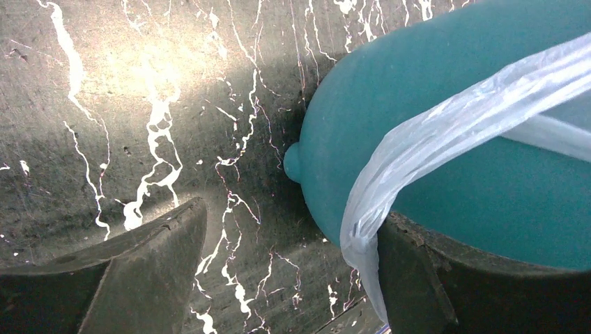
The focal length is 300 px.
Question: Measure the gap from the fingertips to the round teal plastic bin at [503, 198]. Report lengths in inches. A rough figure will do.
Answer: 4 inches

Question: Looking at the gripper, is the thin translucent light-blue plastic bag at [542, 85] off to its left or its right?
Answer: Right

